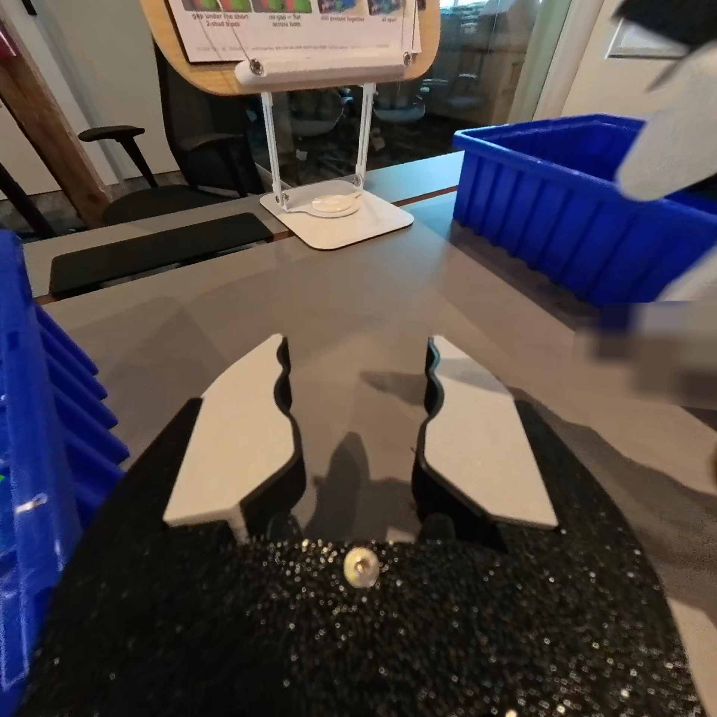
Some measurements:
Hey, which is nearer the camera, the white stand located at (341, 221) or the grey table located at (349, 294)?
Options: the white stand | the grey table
the grey table
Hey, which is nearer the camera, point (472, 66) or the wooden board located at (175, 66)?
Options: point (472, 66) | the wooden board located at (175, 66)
the wooden board located at (175, 66)
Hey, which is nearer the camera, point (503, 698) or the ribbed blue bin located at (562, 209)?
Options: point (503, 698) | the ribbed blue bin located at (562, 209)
point (503, 698)
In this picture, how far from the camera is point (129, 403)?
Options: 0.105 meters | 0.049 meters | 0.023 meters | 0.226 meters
0.226 meters
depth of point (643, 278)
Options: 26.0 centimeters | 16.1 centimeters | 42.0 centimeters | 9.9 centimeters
26.0 centimeters
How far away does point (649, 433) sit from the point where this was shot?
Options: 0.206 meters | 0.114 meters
0.206 meters
